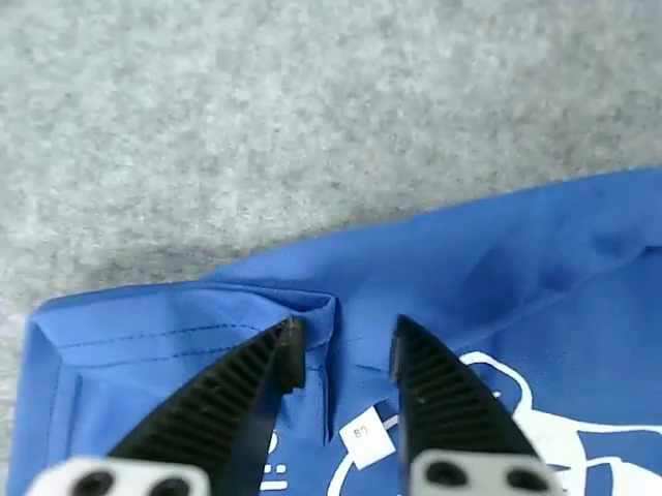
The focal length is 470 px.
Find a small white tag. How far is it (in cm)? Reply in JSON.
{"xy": [366, 439], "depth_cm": 14.1}
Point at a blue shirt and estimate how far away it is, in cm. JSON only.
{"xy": [536, 281], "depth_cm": 12.9}
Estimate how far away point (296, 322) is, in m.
0.122
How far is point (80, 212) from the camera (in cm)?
13.4
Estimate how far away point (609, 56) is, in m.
0.121
